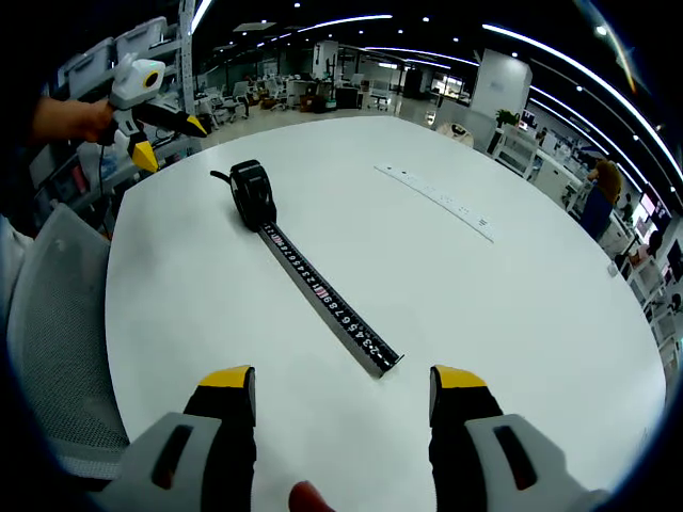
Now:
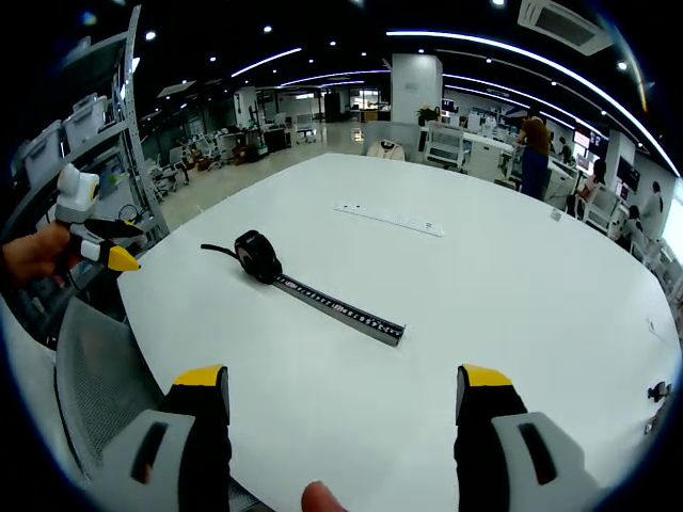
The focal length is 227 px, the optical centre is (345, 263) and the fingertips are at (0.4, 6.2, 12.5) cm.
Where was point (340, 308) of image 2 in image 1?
[323, 294]
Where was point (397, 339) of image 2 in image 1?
[383, 371]
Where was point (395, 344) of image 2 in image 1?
[379, 375]
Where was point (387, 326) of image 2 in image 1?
[377, 346]
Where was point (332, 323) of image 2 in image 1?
[306, 310]
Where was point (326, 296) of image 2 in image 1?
[312, 268]
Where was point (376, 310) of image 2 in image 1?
[372, 314]
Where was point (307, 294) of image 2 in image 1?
[290, 259]
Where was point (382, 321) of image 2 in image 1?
[373, 335]
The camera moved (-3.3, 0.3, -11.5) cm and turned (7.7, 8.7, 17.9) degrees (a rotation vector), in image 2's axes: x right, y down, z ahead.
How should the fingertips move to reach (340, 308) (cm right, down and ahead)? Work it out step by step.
Match in image 1: (323, 294)
Lens distortion: small
Corrected for the turn = (323, 294) rotated by (-7.7, -8.7, -17.9) degrees = (303, 338)
Disparity in x = 303 - 340 = -37 px
Pixels from centre = 303 - 345 = -42 px
Depth = (focal length * move right - pixels from centre * move ahead) / disparity = (227 * (-3.3) - (-42) * (-11.5)) / (-37) = (-749.1 - 483) / (-37) = -1232.1 / (-37) = 33.3 cm
Right of the camera ≈ -0.6 cm
Down from the camera ≈ 6.7 cm
From the fingertips = (right, down, depth) - fingertips = (-0.6, 6.7, 33.3) - (0.4, 6.2, 12.5) = (-1.0, 0.5, 20.8) cm
Is that point where the fingertips would close? no
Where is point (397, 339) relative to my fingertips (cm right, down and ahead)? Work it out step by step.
Match in image 1: (383, 371)
Lens distortion: small
Corrected for the turn = (383, 371) rotated by (-7.7, -8.7, -17.9) degrees = (388, 394)
Disparity in y = 394 - 339 = 55 px
Pixels from centre = 394 - 263 = 131 px
Depth = (focal length * move down - pixels from centre * move ahead) / disparity = (227 * 0.3 - 131 * (-11.5)) / 55 = (68.1 - (-1506.5)) / 55 = 1574.6 / 55 = 28.6 cm
Right of the camera ≈ 7.0 cm
Down from the camera ≈ 10.3 cm
From the fingertips = (right, down, depth) - fingertips = (7.0, 10.3, 28.6) - (0.4, 6.2, 12.5) = (6.6, 4.1, 16.1) cm
Is that point where the fingertips would close? no
